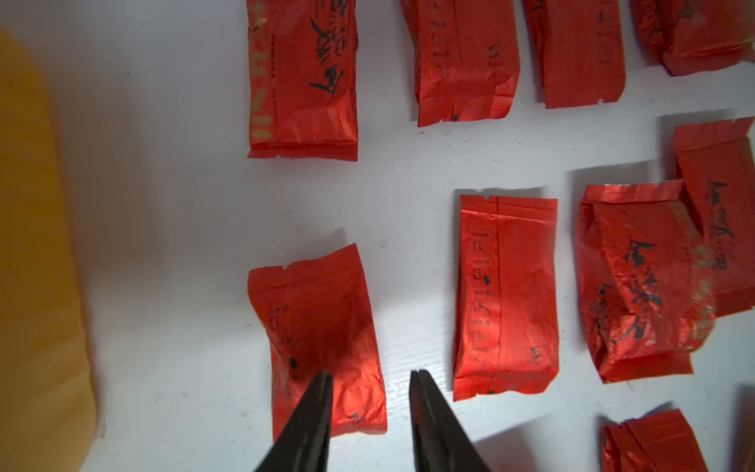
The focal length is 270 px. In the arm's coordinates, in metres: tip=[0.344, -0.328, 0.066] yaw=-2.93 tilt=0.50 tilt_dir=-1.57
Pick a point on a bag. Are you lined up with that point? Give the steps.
Bag: pixel (318, 327)
Spot straight below the gripper: (366, 345)
Offset right in the image ≈ -0.023 m
Offset up in the image ≈ 0.009 m
Image right, in the arm's axes = (cos(yaw), sin(yaw)) = (cos(-2.93), sin(-2.93)) = (-0.978, -0.210)
Image up, in the arm's axes = (-sin(yaw), cos(yaw)) = (0.210, -0.978)
Move = offset right * image right + offset up * image up = -0.023 * (-0.978, -0.210) + 0.009 * (0.210, -0.978) = (0.024, -0.004) m
Goal = tip + move = (0.344, -0.328) + (0.024, -0.004) = (0.368, -0.332) m
Length of the move = sqrt(0.024^2 + (-0.004)^2) = 0.024 m
Lined up (within 0.02 m)? 0.024 >= 0.02, so no
